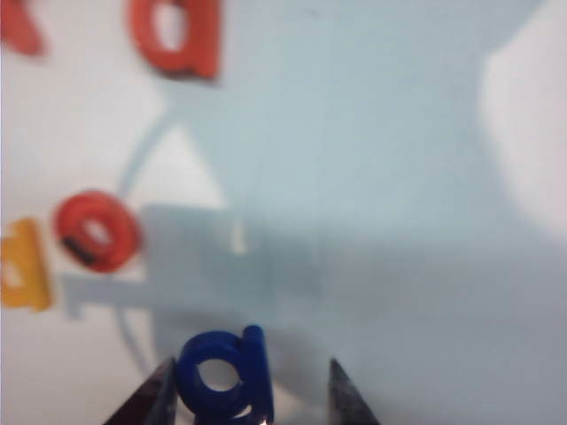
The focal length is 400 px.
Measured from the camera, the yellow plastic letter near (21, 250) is 0.127 m away.
